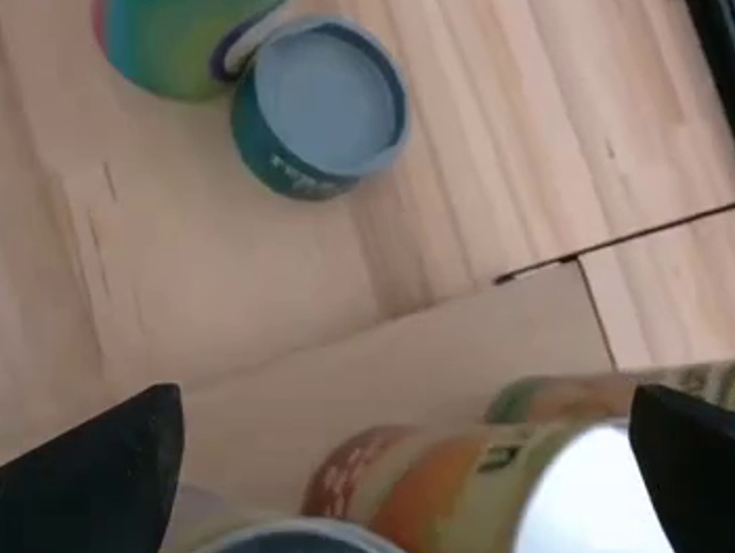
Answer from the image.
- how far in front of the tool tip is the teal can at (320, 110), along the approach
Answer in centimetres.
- 17.0 cm
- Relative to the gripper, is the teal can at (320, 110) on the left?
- yes
